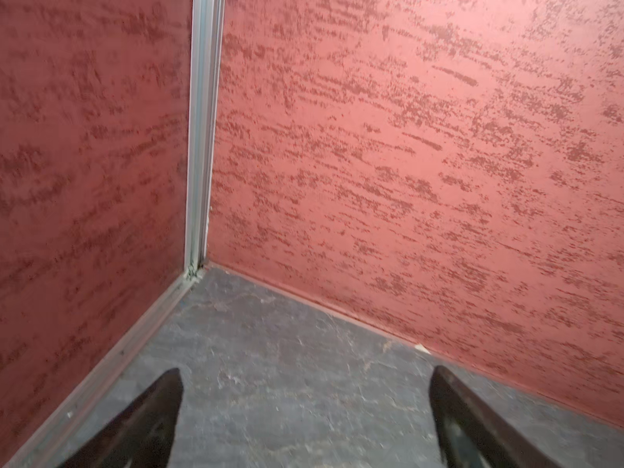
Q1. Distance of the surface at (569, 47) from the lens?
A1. About 32.8 centimetres from the camera.

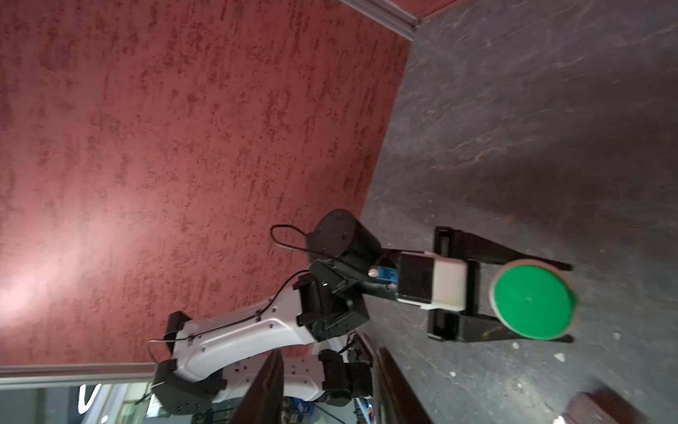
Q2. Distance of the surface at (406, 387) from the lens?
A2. About 7.6 centimetres from the camera.

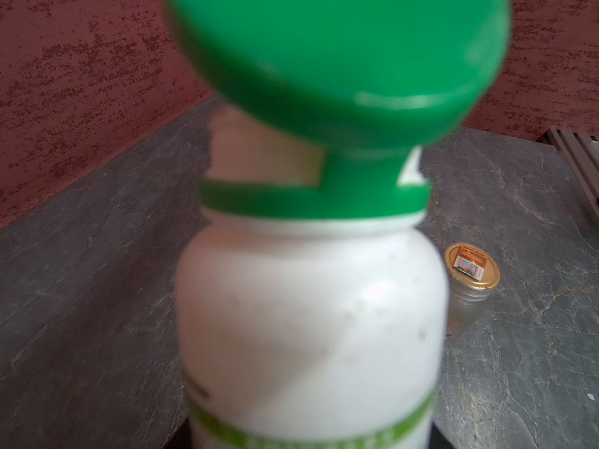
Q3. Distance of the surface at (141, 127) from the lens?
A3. About 47.8 centimetres from the camera.

